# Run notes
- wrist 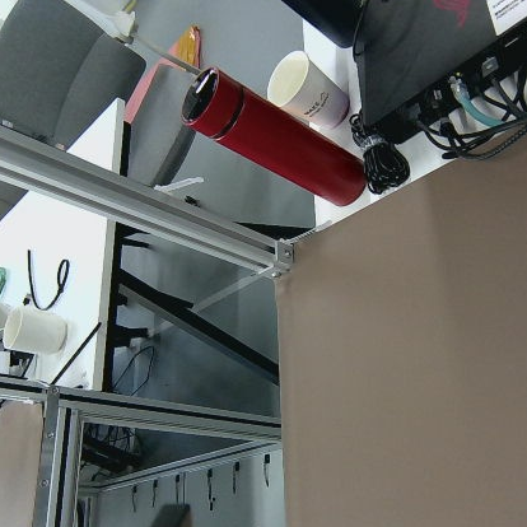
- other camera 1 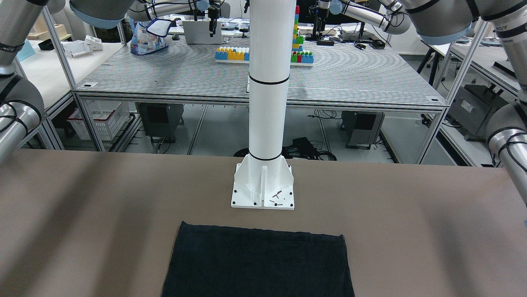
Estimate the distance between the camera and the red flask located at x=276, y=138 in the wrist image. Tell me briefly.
Roughly 0.669 m.
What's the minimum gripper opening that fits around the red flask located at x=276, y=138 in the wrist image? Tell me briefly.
About 0.068 m across.
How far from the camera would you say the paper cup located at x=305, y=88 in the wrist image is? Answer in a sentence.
The paper cup located at x=305, y=88 in the wrist image sits about 0.753 m away.
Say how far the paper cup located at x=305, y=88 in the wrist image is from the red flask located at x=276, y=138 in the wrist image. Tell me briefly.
Somewhere around 0.124 m.
